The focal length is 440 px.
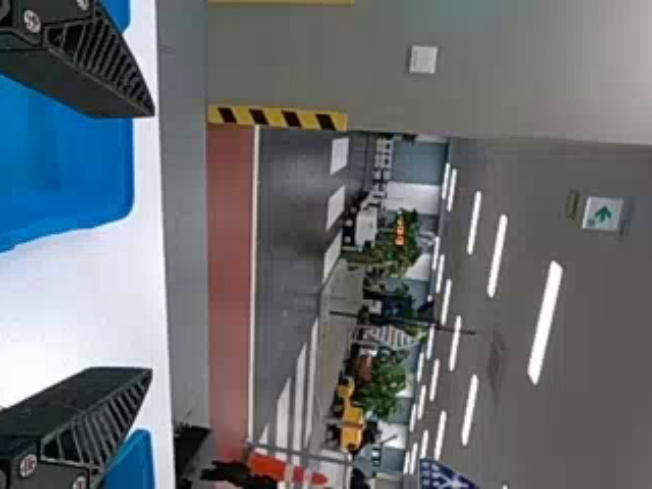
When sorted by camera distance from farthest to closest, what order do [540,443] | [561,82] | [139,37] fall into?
[540,443], [561,82], [139,37]

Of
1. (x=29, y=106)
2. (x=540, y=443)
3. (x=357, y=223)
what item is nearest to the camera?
(x=29, y=106)

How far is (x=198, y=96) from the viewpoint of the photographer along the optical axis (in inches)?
93.11

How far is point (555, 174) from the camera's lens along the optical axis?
15.299 ft

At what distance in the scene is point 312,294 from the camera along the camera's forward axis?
6.707m

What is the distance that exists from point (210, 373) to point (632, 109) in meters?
2.935

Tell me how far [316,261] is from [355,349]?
6221 mm

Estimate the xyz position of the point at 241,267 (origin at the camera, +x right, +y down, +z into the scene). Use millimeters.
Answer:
(-686, 189, 3560)

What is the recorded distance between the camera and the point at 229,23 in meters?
2.330

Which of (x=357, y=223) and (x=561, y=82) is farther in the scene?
(x=357, y=223)

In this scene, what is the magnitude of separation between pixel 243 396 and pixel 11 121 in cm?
374.8

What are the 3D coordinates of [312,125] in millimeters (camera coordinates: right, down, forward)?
(-73, -647, 2384)

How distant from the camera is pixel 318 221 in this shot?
6492 mm

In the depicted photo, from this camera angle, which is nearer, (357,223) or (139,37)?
(139,37)

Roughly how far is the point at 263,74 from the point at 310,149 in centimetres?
314.8

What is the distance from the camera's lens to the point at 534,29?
209.6 cm

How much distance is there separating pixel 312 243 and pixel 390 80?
416.3cm

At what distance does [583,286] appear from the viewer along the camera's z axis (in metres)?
3.711

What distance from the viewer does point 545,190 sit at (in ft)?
16.224

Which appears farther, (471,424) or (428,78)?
(471,424)

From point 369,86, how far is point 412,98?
0.229 metres

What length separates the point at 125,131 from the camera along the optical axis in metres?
0.469

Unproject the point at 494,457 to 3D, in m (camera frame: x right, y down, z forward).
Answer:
(2.196, 2.792, 5.805)
